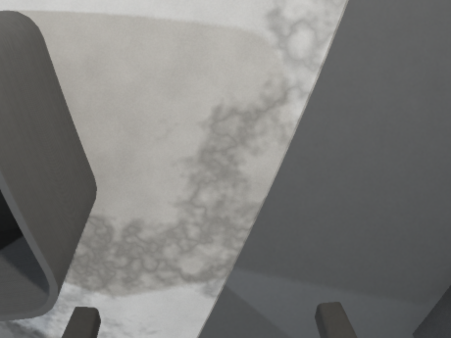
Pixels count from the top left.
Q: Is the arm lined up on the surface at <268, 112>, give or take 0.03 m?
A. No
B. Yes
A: A
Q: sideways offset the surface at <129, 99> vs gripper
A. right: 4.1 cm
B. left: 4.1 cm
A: B
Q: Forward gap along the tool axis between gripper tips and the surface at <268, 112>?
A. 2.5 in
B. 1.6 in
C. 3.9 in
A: C
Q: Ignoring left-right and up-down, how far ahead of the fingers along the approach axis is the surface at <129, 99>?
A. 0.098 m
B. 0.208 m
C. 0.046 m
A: A
